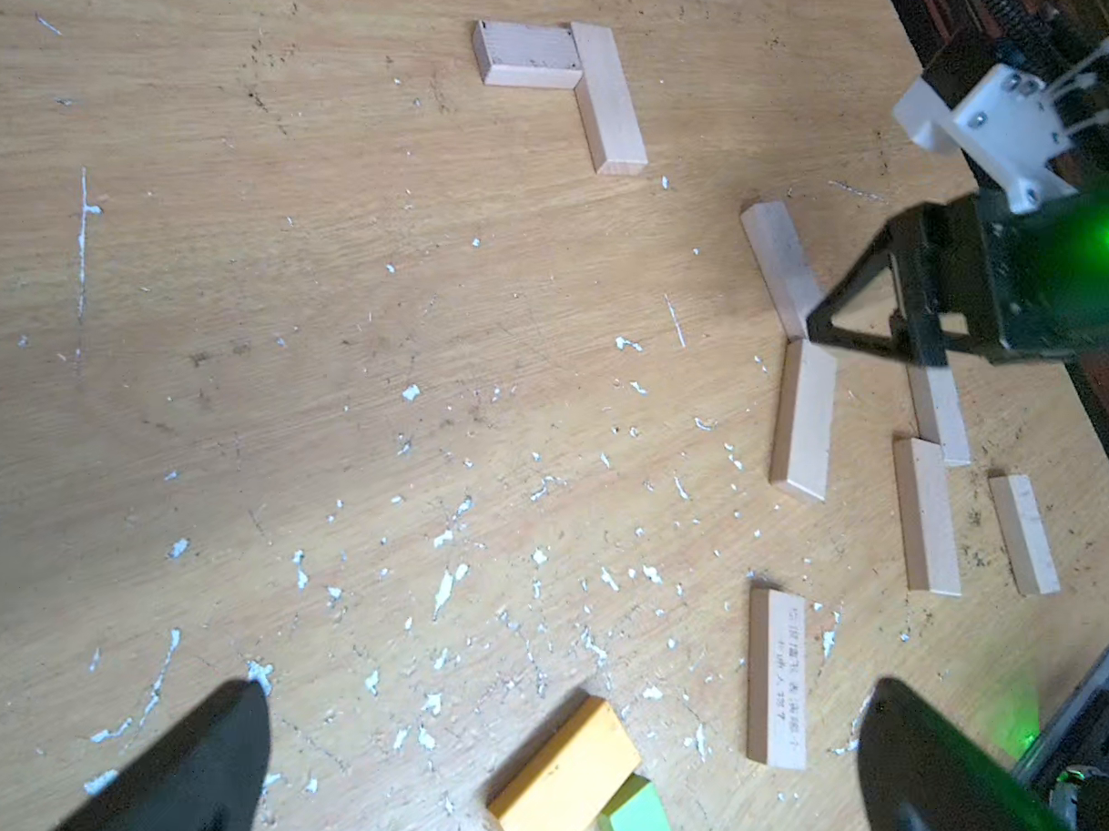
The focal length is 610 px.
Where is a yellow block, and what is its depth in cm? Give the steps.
Pixel: (562, 787)
Edges: (533, 757), (596, 815)
Span in pixels = sqrt((596 - 533)**2 + (815 - 757)**2) = 86 px
Physical span ~ 3.3 cm
Distance = focal length * physical span / span in pixels = 610 * 3.3 / 86 = 23.4 cm
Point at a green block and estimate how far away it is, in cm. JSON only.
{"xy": [635, 822], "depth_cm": 25.7}
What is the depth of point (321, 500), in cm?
24.9
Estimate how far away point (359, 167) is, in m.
0.297
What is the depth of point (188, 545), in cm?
22.5
